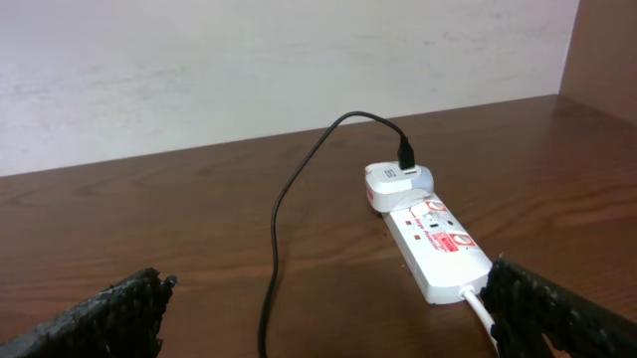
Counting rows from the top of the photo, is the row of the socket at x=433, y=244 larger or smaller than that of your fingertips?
Smaller.
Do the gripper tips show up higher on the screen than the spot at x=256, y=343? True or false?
True.
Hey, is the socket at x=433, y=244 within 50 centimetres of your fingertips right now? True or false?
True.
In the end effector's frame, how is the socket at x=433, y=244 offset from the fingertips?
Right by 10.8 centimetres; down by 10.9 centimetres; forward by 17.5 centimetres.
